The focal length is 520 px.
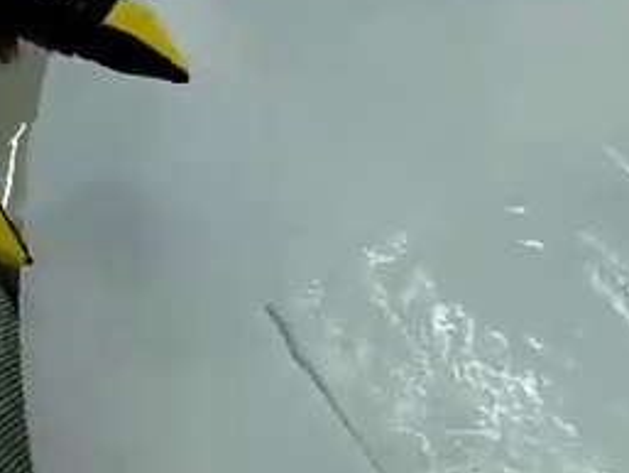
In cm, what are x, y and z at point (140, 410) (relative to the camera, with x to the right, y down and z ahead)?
(-7.1, 6.5, 18.7)

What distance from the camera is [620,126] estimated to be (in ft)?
0.925

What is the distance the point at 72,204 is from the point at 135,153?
0.185 ft

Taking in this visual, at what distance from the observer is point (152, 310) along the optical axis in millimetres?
225

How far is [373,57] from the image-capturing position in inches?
15.42

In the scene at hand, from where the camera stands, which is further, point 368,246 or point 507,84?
point 507,84

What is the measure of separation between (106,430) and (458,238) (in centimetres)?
17.2

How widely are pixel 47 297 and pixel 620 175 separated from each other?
31.2 cm

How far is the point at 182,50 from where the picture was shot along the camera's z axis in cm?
47.5

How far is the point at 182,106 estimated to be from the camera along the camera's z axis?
375mm

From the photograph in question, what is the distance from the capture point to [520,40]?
39.5cm

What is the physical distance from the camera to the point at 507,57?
1.210 ft

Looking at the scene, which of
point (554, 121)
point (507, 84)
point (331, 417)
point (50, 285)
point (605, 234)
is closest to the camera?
point (331, 417)

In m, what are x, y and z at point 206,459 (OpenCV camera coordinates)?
(-0.041, 0.076, 0.168)

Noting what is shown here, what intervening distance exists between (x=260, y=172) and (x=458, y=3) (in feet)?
1.079

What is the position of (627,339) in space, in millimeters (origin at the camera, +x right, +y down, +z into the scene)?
(120, 39, 171)

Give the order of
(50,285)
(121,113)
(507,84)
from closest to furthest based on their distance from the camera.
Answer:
(50,285) < (507,84) < (121,113)

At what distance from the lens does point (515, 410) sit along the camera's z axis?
0.160 m

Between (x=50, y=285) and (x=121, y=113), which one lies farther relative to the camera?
(x=121, y=113)

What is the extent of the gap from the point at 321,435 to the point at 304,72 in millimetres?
291

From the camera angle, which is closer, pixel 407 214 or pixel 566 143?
pixel 407 214

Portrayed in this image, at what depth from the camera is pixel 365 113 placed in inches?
12.70

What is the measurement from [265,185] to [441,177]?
94 mm
